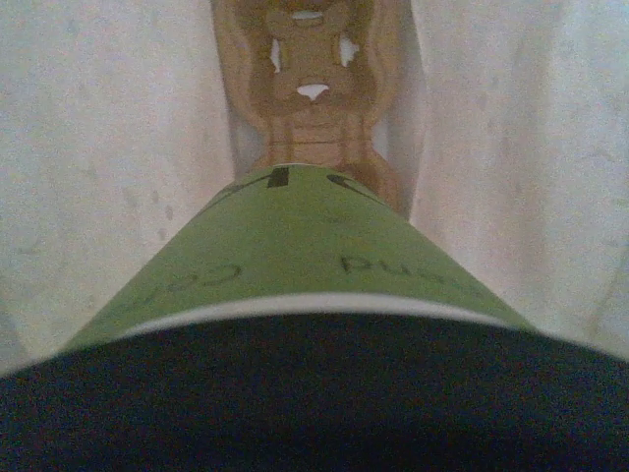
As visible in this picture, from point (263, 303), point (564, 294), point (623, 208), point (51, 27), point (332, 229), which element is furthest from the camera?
point (564, 294)

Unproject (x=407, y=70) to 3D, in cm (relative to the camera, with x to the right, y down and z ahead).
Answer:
(6.6, -11.6, 26.9)

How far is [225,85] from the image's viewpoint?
26.5 cm

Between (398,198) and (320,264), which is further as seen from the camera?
(398,198)

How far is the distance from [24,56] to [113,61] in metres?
0.065

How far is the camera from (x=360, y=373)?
0.163 feet

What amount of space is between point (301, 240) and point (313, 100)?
8.90 inches

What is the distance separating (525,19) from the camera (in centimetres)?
25.7

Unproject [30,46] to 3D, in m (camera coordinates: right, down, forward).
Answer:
(-0.199, -0.133, 0.270)

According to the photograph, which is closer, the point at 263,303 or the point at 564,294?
the point at 263,303

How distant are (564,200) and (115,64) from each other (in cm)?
35.0

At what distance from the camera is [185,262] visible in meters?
0.071

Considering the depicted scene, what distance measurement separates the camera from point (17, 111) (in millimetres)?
285

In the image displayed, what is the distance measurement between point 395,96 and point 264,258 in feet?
0.800

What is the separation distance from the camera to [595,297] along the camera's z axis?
0.326 m

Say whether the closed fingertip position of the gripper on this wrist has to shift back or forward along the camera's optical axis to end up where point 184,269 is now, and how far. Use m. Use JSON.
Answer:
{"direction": "back", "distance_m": 0.026}

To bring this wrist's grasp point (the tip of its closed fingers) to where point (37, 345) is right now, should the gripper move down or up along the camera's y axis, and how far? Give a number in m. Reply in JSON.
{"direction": "down", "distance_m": 0.065}

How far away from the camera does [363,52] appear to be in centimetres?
26.0

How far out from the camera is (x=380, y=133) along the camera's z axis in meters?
0.284

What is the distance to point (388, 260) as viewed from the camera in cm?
6.6

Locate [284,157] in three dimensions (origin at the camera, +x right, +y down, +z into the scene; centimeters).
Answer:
(-1.9, -5.3, 26.4)

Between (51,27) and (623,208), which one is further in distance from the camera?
(623,208)

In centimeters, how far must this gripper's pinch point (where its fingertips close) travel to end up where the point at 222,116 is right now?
22.6

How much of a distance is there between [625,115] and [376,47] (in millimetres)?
189

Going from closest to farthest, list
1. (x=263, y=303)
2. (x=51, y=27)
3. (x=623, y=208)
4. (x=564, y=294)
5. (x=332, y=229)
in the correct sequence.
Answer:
(x=263, y=303), (x=332, y=229), (x=51, y=27), (x=623, y=208), (x=564, y=294)

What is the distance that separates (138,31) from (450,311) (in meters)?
0.291

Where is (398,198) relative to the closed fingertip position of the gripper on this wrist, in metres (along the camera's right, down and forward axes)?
(0.065, -0.063, 0.203)
